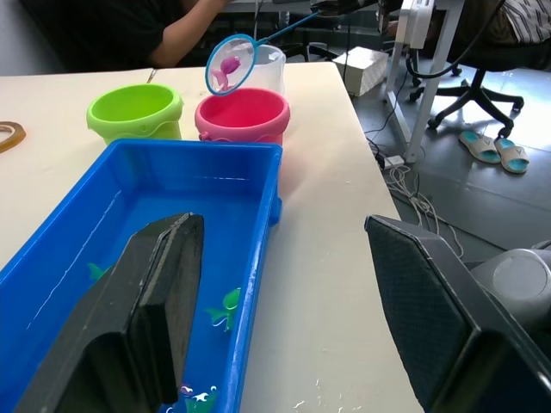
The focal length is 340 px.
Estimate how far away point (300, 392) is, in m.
0.252
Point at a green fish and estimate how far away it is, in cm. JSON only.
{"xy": [230, 301], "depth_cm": 29.1}
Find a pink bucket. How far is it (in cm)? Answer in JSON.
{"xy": [247, 115], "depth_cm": 44.7}
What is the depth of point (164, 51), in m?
1.015
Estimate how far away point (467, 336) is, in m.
0.056
